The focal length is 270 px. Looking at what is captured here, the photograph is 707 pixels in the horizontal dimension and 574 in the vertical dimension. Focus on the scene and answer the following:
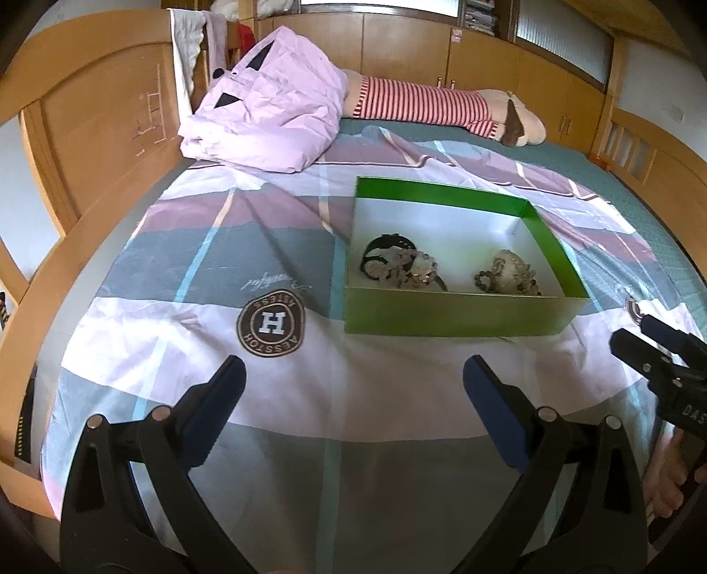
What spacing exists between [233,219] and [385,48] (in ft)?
3.425

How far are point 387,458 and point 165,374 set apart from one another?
23.3 centimetres

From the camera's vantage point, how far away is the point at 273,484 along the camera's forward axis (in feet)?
0.547

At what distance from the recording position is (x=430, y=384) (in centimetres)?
23.5

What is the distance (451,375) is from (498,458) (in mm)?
98

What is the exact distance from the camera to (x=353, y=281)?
0.318 meters

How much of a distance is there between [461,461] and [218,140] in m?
0.624

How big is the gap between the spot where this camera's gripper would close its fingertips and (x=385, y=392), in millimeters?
124

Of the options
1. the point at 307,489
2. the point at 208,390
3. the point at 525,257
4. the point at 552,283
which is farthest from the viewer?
the point at 525,257

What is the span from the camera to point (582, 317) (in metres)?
0.286

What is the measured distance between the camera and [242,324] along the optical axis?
27.5cm

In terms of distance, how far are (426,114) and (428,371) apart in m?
0.942

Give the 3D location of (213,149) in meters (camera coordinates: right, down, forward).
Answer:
(-0.289, -0.270, 0.460)

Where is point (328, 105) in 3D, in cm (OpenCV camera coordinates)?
(-6.3, -44.8, 58.9)

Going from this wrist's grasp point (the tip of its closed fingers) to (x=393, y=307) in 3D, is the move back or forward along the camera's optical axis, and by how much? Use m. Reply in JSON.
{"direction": "forward", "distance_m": 0.105}

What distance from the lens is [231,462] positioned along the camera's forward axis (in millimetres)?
175

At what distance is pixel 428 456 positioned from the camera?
0.188 m

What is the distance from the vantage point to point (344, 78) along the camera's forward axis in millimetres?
684

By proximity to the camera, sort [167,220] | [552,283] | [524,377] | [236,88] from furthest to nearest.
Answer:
[236,88] > [167,220] > [552,283] > [524,377]

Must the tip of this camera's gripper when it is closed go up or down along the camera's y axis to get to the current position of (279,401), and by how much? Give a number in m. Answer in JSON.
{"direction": "down", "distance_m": 0.073}

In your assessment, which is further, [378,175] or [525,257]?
[378,175]

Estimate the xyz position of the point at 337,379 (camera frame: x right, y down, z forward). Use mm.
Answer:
(-15, 90, 238)

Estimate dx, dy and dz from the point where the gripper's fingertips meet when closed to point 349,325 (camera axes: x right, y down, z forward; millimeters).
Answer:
(-4, 9, 132)

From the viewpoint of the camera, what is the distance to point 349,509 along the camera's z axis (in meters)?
0.157

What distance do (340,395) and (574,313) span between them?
0.275m

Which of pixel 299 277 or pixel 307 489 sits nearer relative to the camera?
pixel 307 489

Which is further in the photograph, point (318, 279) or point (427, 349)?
point (318, 279)
